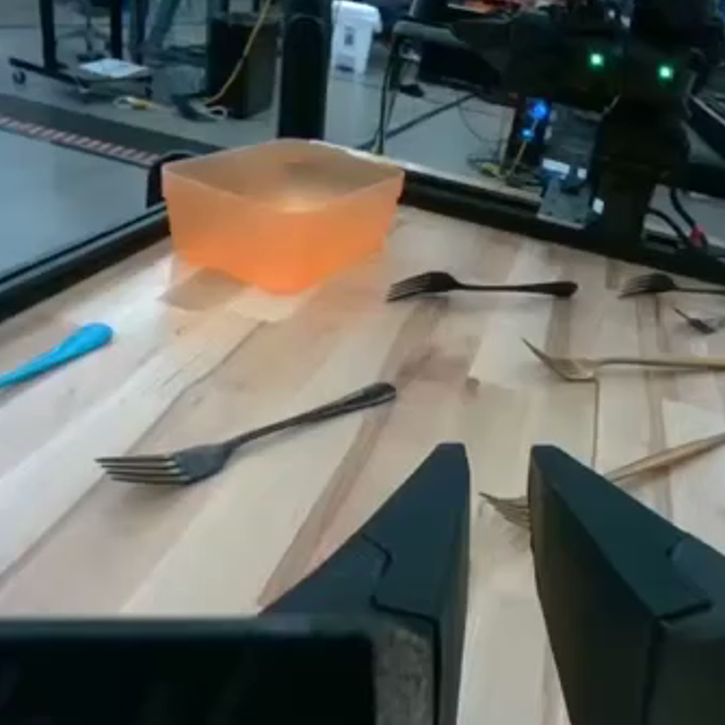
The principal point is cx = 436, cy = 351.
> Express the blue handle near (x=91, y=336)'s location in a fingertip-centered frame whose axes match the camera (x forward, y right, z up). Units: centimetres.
(30.2, -21.3, 2.7)
